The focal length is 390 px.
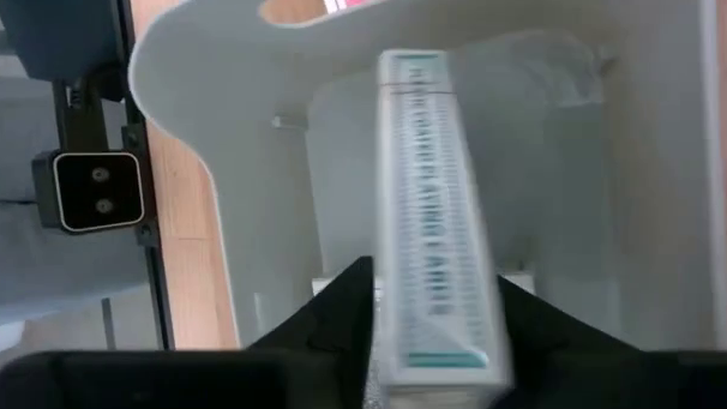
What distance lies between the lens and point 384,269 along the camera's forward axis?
70 millimetres

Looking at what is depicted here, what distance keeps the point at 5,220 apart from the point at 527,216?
76.5 centimetres

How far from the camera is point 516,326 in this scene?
0.213ft

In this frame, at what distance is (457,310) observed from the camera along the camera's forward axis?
0.207ft

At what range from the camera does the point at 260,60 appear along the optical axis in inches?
5.47

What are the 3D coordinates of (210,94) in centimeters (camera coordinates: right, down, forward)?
(-5.3, -3.9, 13.6)

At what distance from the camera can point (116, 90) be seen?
24.7 centimetres

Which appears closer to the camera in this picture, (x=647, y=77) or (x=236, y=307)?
(x=647, y=77)

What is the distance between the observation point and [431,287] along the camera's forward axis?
0.066 metres

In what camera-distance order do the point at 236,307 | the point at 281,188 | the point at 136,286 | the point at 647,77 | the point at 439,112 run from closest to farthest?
the point at 439,112, the point at 647,77, the point at 236,307, the point at 281,188, the point at 136,286

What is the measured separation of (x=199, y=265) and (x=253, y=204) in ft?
0.346

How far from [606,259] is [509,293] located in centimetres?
7.8

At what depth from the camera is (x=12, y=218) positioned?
609 mm

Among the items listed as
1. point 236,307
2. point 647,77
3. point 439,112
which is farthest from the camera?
point 236,307

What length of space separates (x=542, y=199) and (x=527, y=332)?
8.9 cm

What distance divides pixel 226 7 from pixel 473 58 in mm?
87

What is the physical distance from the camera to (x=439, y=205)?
76mm

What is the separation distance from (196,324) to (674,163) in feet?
0.838

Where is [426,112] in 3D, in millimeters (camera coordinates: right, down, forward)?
(15, -23, 95)

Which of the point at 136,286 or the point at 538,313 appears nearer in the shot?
the point at 538,313

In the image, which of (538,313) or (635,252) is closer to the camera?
(538,313)

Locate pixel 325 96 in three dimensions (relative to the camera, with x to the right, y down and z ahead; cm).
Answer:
(-1.7, -4.9, 17.5)

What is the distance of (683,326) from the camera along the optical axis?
125 millimetres
